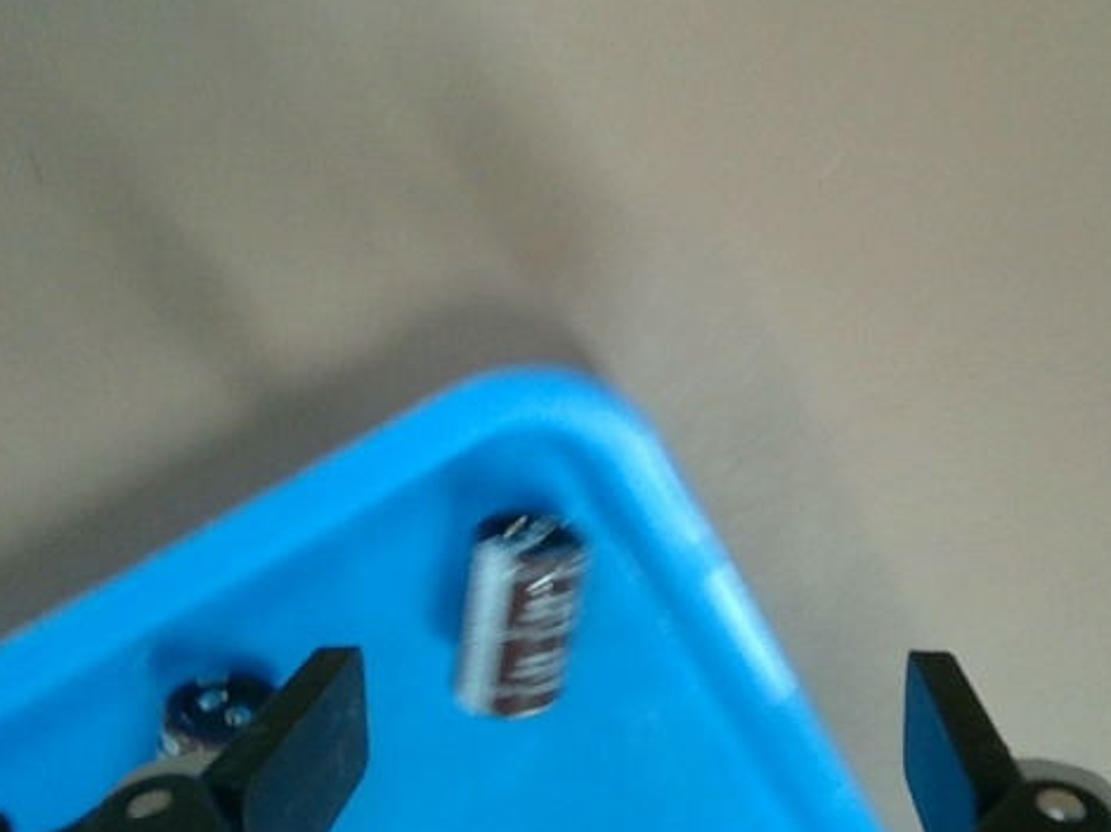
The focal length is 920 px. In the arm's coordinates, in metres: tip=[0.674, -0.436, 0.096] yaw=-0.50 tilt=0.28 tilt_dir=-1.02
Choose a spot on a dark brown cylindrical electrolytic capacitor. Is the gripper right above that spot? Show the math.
Dark brown cylindrical electrolytic capacitor: pixel (530, 559)
Going straight down, the gripper lands at: (577, 521)
Offset right in the image ~ -0.013 m
Offset up in the image ~ -0.003 m
Image right, in the arm's axes = (cos(yaw), sin(yaw)) = (cos(-0.50), sin(-0.50)) = (0.878, -0.479)
Image up, in the arm's axes = (-sin(yaw), cos(yaw)) = (0.479, 0.878)
Move = offset right * image right + offset up * image up = -0.013 * (0.878, -0.479) + (-0.003) * (0.479, 0.878) = (-0.013, 0.004) m
Goal = tip + move = (0.674, -0.436) + (-0.013, 0.004) = (0.661, -0.432) m
Length of the move = sqrt((-0.013)**2 + 0.004**2) = 0.014 m
Lined up (within 0.02 m)? 0.014 < 0.02, so yes
